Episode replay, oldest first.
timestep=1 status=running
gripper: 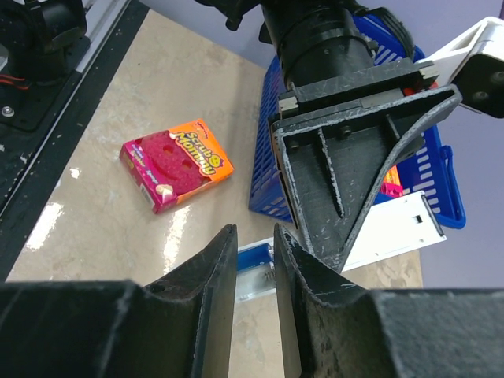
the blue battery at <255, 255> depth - 168 millimeters
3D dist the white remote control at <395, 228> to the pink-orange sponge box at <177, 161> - 353 millimeters
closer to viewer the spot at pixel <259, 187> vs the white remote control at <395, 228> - the white remote control at <395, 228>
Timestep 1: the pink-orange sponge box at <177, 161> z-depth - 456 millimeters
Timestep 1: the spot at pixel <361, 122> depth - 167 millimeters
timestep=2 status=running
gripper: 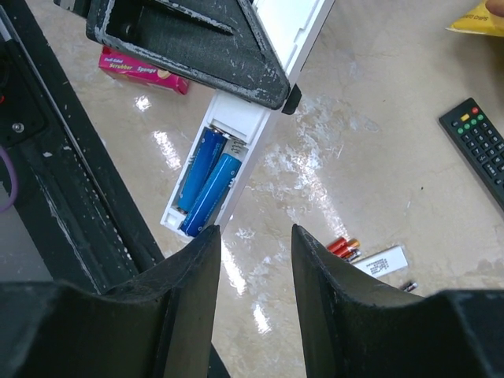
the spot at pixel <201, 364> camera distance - 100 millimeters
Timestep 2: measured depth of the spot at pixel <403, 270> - 409 millimeters
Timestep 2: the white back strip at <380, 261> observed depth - 406 millimeters
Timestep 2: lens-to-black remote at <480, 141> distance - 383 millimeters
